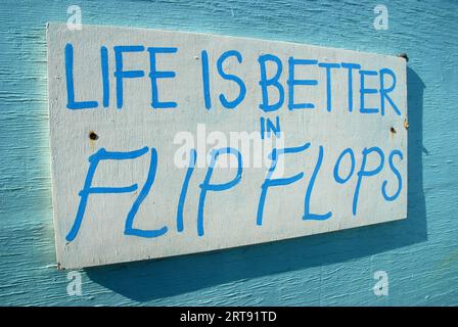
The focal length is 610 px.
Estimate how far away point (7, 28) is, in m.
0.828
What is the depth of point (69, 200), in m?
0.832
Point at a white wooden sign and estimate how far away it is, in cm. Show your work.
Position in the image: (216, 143)
Opposite edges: (53, 146), (406, 137)
Size in the image = √((406 - 53)² + (146 - 137)²) = 353 px
Actual size ≈ 52.0 cm
Depth = focal length · actual size / size in the image = 610 · 52.0 / 353 = 89.9 cm
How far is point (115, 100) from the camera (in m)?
0.850
